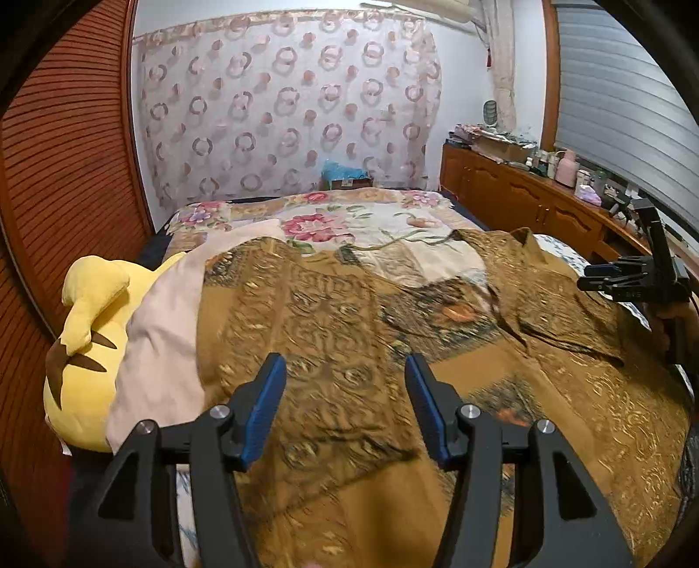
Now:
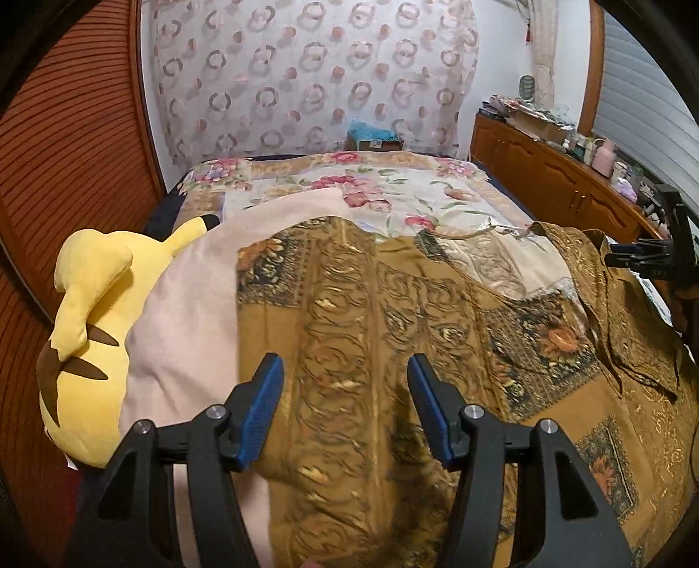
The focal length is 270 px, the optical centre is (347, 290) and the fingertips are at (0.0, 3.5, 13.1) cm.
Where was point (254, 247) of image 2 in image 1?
[215, 258]
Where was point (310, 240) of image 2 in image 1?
[249, 251]
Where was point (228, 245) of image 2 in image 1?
[200, 259]
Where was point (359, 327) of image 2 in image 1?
[270, 297]
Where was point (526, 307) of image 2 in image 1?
[423, 291]
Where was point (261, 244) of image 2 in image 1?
[219, 255]
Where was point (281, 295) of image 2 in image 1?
[226, 281]
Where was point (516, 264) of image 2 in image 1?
[419, 261]
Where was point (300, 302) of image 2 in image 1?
[237, 284]
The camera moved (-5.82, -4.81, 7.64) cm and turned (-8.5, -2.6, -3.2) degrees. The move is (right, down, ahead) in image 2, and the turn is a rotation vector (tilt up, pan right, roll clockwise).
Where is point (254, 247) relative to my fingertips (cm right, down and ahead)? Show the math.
In image 1: (215, 258)
Lens distortion: too large to triangulate
Estimated depth: about 16.7 cm
Right of the camera: about -6.1 cm
Down from the camera: about -2.8 cm
Offset = (right, down, depth) - fingertips = (-6.1, -2.8, 16.7) - (0.0, 3.5, 13.1) = (-6.1, -6.3, 3.6) cm
Between the fingers? no
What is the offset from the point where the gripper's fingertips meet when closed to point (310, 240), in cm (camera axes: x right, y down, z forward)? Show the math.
In image 1: (249, 251)
Lens distortion: too large to triangulate
Estimated depth: about 16.9 cm
Right of the camera = (x - centre x) * depth / focal length = (310 - 347) * 16.9 / 270 = -2.3 cm
Down from the camera = (y - centre y) * depth / focal length = (240 - 290) * 16.9 / 270 = -3.1 cm
Offset = (right, down, depth) - fingertips = (-2.3, -3.1, 16.9) - (0.0, 3.5, 13.1) = (-2.3, -6.6, 3.8) cm
Between the fingers? no
